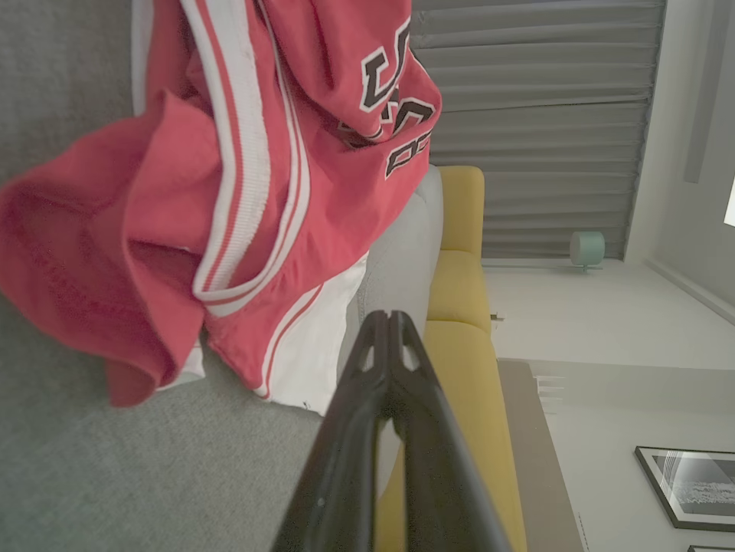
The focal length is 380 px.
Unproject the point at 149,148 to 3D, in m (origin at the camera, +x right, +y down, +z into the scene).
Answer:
(-0.051, -0.030, 0.090)

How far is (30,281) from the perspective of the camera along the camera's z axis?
9.0 centimetres

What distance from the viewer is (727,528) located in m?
1.23

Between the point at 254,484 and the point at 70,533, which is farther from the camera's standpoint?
the point at 254,484

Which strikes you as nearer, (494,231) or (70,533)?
(70,533)

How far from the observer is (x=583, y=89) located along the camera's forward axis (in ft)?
10.24

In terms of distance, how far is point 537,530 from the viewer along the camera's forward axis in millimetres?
1063

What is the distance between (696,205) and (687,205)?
0.11 m

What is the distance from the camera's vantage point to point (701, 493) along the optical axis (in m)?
1.37

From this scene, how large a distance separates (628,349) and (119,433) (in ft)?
8.03

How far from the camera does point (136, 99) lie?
0.13 m

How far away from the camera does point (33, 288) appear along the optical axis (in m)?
0.09

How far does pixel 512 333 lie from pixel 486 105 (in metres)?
2.16

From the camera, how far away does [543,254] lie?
11.998 feet

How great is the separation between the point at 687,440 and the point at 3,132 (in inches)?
94.34

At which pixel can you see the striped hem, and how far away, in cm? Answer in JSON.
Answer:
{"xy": [240, 175], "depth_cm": 12.3}

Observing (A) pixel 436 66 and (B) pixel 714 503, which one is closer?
(B) pixel 714 503

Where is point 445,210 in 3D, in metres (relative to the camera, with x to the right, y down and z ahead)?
(0.596, -0.492, 2.833)
